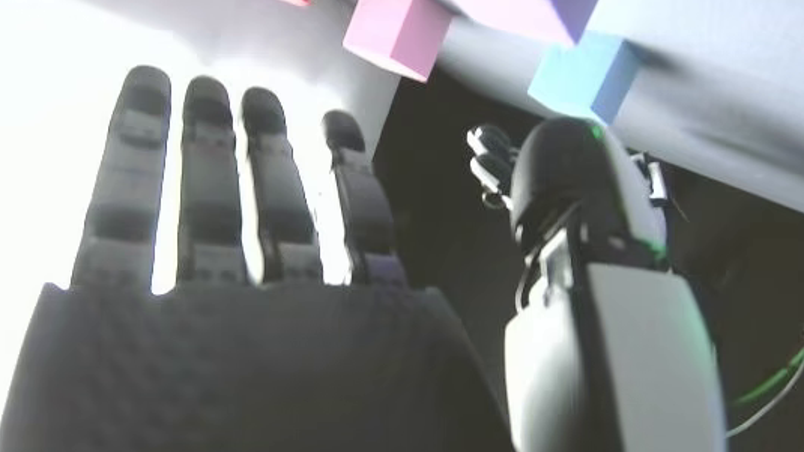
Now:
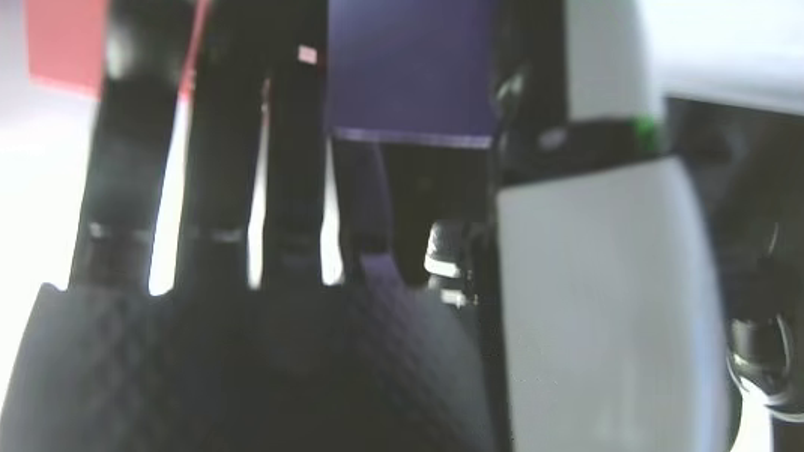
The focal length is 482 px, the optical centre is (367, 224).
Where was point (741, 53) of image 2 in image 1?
[724, 76]
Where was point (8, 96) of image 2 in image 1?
out of view
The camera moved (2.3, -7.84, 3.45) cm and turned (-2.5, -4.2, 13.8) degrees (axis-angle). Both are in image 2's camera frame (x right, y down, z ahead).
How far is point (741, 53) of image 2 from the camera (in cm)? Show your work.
In image 1: (724, 76)
Lens distortion: too large to triangulate
Depth by eye ~ 26.7 cm
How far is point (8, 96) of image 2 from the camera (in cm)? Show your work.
In image 1: out of view, so can't triangulate
Depth by eye ~ 34.7 cm
